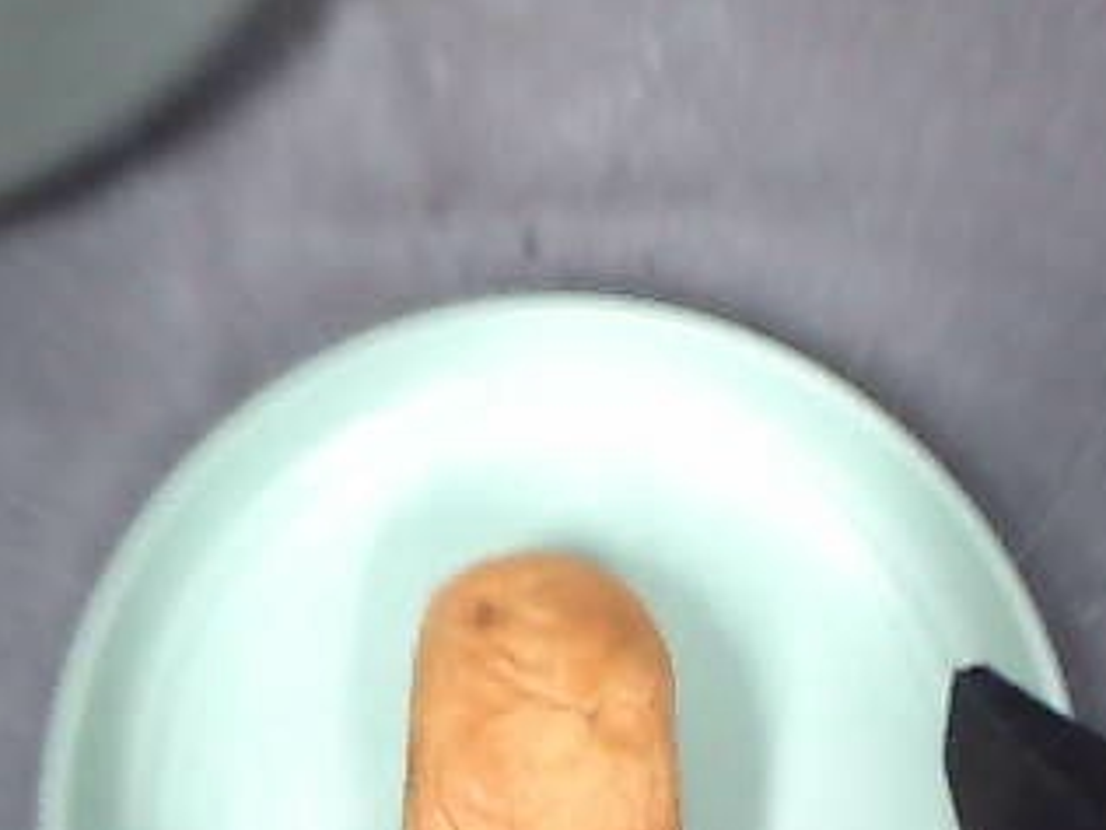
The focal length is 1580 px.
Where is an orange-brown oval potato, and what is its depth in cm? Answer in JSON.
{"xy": [544, 754], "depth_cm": 27.9}
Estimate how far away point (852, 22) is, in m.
0.385
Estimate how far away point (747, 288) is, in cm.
36.4
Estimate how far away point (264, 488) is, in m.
0.343
